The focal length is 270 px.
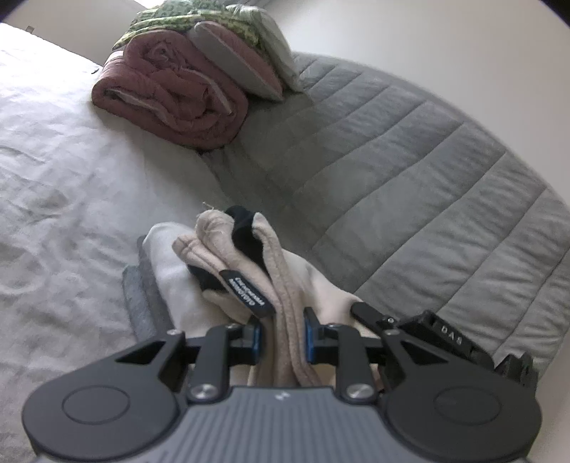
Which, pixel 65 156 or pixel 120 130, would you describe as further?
pixel 120 130

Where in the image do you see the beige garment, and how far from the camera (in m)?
(285, 285), 0.129 m

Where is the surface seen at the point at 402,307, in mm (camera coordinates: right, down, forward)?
(226, 105, 459)

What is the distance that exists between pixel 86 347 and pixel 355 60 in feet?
4.03

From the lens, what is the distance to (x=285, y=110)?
0.83 m

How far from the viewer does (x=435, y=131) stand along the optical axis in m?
0.57

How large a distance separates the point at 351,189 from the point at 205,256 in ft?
1.69

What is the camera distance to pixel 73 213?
259mm

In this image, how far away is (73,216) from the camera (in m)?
0.26

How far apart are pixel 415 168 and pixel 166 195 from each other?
1.825 ft

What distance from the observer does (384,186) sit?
1.868ft

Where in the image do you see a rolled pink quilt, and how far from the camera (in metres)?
[171,95], 0.674 metres

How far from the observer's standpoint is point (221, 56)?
2.124 ft

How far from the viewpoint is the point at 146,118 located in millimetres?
653

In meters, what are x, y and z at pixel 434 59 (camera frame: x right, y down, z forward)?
(0.558, -0.704, 0.669)

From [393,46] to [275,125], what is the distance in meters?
0.65

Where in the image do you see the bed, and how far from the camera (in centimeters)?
(63, 170), 28.5 centimeters

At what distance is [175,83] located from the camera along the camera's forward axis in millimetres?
646

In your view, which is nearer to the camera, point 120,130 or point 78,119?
point 78,119

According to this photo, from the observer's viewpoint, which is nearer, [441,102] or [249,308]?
[249,308]
